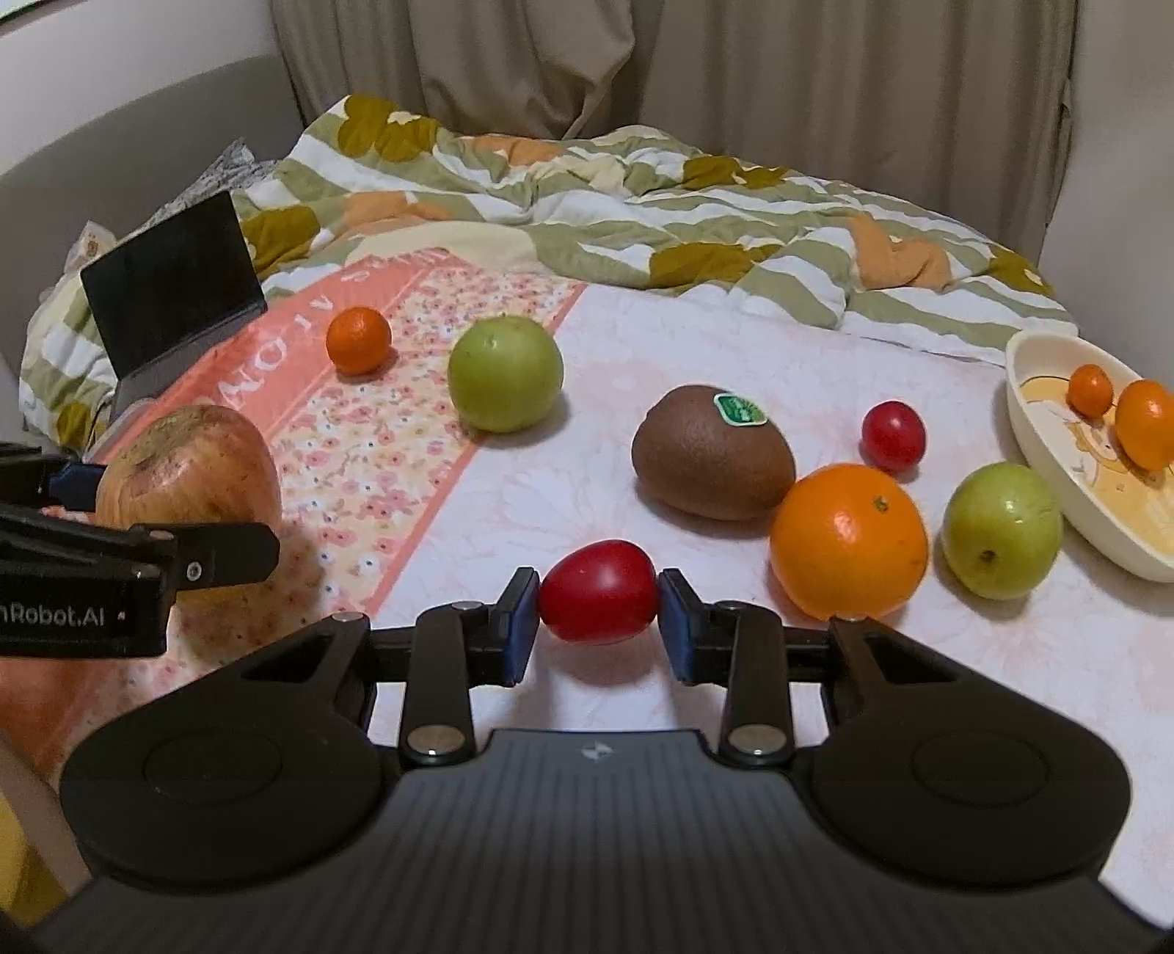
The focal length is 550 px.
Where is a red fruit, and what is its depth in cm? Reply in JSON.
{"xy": [601, 594], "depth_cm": 12.9}
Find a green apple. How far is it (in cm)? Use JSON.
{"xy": [1004, 521], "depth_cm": 15.8}
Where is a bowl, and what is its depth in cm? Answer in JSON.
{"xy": [1037, 379], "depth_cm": 26.9}
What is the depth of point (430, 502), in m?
0.22
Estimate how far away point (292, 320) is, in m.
0.30
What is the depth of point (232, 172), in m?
1.00
